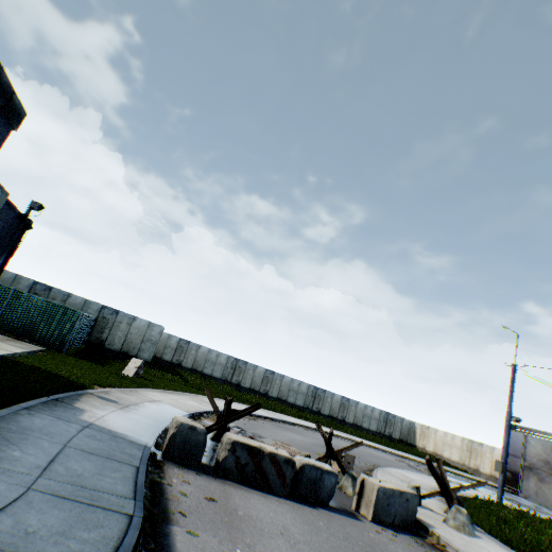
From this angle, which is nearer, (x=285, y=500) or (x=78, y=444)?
(x=78, y=444)

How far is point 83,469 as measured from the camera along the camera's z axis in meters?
5.11

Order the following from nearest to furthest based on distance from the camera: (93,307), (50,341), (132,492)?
(132,492)
(50,341)
(93,307)

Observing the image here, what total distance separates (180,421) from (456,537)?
7944 mm

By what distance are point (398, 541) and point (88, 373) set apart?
12553 millimetres

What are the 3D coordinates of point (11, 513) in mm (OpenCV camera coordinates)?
(-2876, 2569, 3477)

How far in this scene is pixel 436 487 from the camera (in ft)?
57.8

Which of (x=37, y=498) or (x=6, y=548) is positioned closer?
(x=6, y=548)

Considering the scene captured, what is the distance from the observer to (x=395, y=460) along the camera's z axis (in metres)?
26.1

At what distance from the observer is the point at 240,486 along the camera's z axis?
25.2ft

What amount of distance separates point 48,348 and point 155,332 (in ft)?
28.8

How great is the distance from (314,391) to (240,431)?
30.1 meters

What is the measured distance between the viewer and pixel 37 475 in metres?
4.44

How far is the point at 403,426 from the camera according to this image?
154ft

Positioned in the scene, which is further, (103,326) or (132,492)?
(103,326)

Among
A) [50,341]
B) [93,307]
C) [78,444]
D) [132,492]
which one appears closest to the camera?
[132,492]

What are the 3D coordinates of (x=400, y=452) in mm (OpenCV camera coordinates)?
(11360, 16403, 32544)

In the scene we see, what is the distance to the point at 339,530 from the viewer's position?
7.29 metres

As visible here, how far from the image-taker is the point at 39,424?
6304 mm

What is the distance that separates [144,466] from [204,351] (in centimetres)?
3354

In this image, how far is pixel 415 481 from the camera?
56.3 ft

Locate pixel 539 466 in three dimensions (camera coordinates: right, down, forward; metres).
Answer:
(24.36, 17.78, 33.74)

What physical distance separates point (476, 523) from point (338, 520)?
760cm
